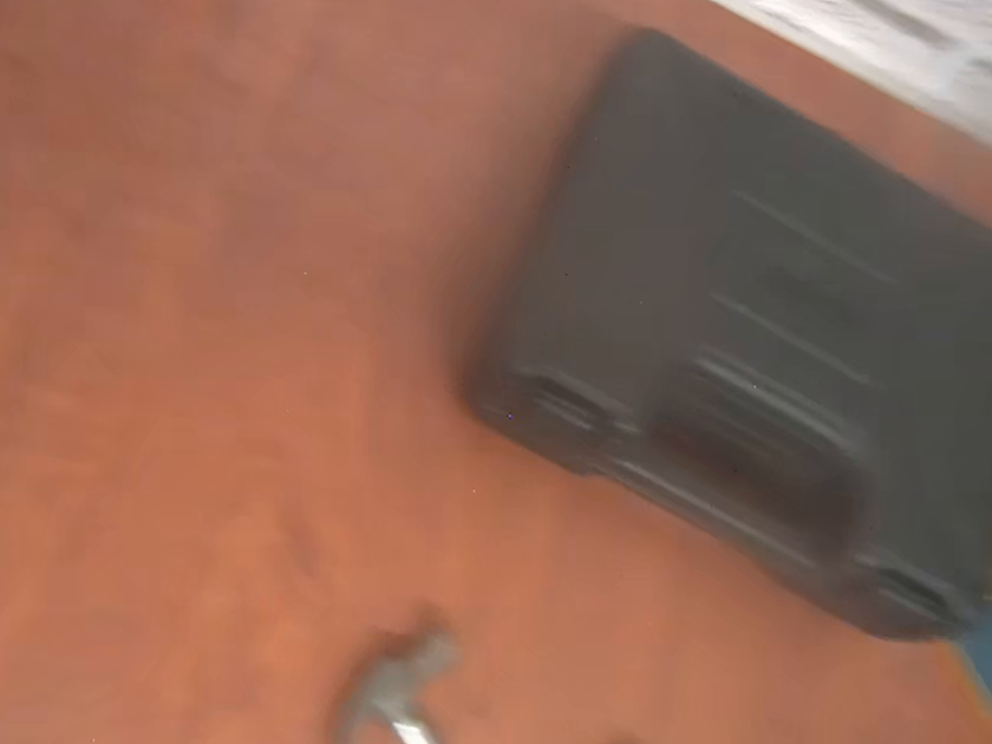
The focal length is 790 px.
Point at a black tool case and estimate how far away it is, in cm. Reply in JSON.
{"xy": [758, 332], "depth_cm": 33.8}
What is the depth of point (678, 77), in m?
0.378
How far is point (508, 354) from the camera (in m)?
0.313
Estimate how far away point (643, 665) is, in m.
0.352
